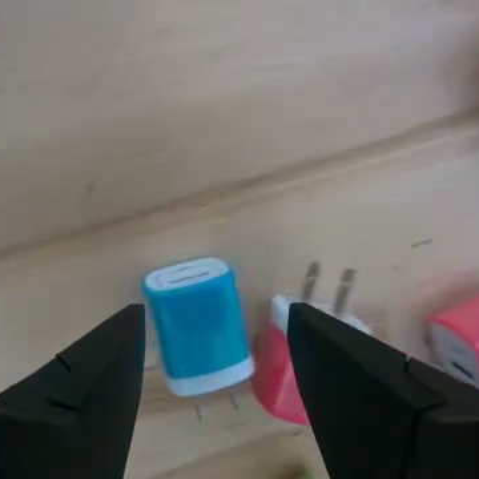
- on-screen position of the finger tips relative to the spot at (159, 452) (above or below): above
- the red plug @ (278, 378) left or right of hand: right
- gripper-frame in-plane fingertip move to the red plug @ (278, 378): 21 mm to the right, then 32 mm down
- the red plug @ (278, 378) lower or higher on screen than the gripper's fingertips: lower
